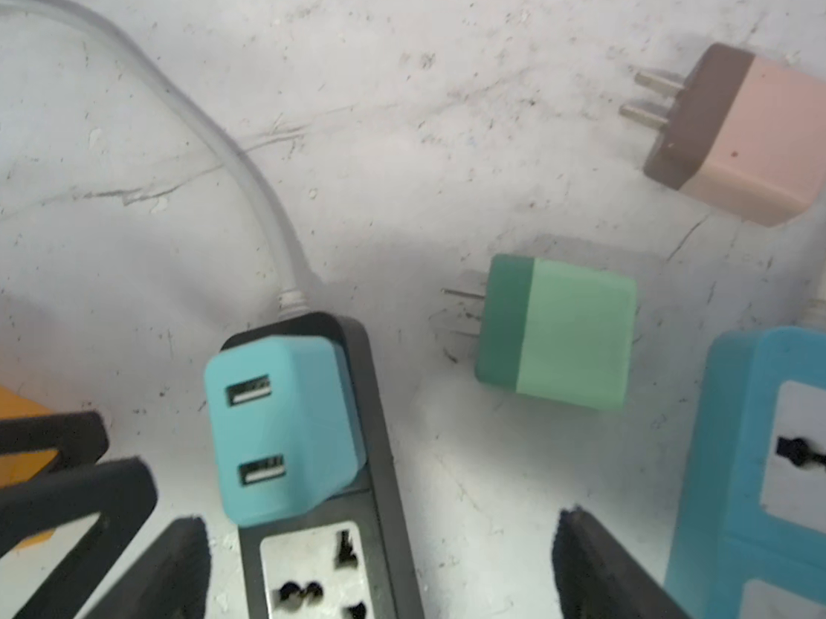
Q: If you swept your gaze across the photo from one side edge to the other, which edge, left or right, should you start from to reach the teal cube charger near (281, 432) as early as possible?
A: left
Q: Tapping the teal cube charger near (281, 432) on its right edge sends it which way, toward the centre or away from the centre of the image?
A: away from the centre
